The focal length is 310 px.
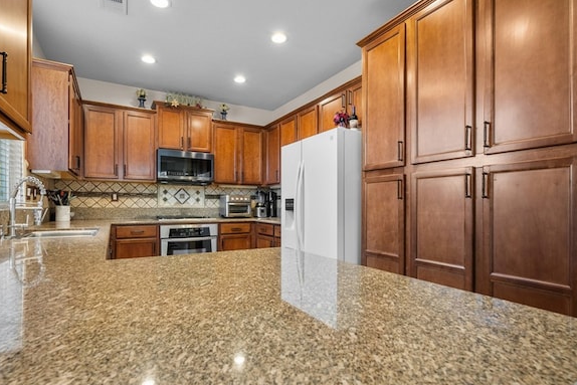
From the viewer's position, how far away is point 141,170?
3.67 m

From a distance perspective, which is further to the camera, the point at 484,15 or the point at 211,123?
the point at 211,123

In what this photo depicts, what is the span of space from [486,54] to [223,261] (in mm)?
1615

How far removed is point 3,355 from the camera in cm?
36

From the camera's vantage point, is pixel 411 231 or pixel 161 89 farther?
pixel 161 89

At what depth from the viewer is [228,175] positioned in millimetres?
4202

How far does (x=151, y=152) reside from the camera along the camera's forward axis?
3.72 m

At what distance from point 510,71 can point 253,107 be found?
12.2ft

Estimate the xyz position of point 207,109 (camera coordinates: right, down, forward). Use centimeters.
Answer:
(-108, -111, 406)

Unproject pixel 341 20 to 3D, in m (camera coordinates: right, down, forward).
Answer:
(0.42, -1.39, 2.52)

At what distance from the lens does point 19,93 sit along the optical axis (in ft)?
4.14

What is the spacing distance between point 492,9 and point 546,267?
125cm

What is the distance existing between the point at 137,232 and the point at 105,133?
1.22 m

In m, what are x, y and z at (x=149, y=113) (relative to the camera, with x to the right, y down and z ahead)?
(-1.71, -0.97, 3.72)

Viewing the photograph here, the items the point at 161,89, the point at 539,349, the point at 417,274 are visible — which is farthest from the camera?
the point at 161,89

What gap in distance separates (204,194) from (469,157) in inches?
137

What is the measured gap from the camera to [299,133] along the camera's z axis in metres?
3.78

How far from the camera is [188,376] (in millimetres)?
323

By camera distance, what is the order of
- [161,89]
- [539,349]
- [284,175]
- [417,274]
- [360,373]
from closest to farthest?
[360,373] → [539,349] → [417,274] → [284,175] → [161,89]

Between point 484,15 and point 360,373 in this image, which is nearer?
point 360,373

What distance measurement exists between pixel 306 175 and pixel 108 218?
2609mm

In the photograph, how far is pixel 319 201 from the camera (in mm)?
2497

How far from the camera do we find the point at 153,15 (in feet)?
7.90
